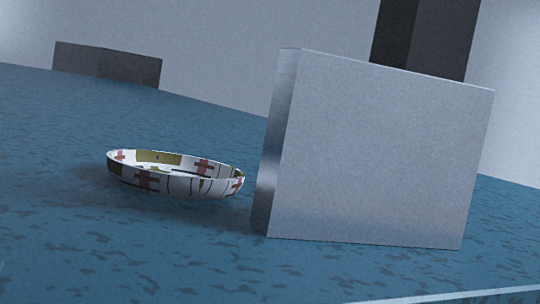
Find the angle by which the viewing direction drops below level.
6°
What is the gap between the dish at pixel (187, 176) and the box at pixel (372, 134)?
4.3 cm
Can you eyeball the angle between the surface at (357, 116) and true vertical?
0°
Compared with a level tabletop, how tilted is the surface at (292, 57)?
90°
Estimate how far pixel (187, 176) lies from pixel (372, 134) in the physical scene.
16.3 cm
